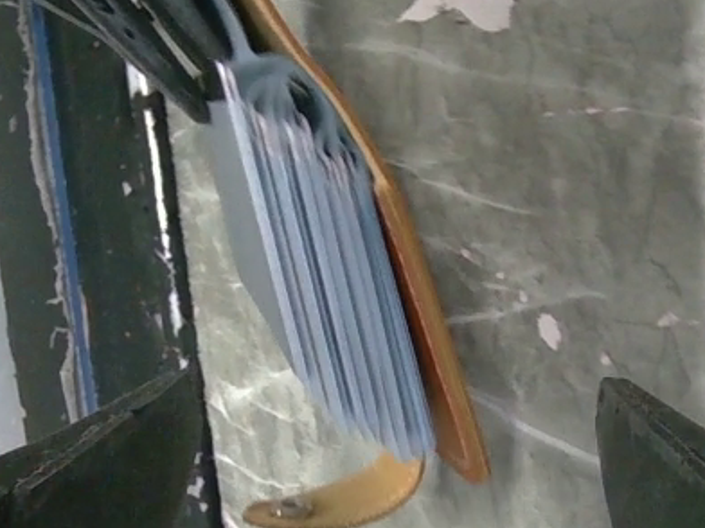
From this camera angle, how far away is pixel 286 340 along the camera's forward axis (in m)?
0.130

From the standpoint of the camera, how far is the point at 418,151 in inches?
8.05

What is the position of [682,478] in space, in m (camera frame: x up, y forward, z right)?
(-0.028, 0.096, 0.043)

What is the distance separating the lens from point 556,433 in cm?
18.2

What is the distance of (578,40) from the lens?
0.173m

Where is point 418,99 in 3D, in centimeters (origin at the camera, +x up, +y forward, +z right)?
(4.2, 20.3, 1.7)

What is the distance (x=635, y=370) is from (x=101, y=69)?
0.221 meters

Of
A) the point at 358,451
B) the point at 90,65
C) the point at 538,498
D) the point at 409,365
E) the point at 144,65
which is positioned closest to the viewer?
the point at 409,365

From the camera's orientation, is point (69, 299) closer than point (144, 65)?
No

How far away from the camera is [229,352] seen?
10.27 inches

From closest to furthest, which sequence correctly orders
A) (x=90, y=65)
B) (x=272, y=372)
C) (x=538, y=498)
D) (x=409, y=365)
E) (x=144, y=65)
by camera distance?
(x=409, y=365) < (x=144, y=65) < (x=538, y=498) < (x=272, y=372) < (x=90, y=65)

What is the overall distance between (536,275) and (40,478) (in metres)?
0.122

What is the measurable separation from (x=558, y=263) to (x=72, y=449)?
0.115 meters

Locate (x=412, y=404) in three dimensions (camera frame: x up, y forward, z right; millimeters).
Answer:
(-25, 134, 11)

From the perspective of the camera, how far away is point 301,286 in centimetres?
12.7

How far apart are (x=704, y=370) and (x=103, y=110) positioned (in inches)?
9.05

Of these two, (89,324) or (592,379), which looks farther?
(89,324)

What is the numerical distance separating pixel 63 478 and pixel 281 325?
4.3 cm

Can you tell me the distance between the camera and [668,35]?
0.159m

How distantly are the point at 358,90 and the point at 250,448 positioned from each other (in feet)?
0.396

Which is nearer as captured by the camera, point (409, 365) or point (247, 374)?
point (409, 365)

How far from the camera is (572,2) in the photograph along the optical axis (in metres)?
0.173

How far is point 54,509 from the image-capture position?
97 mm
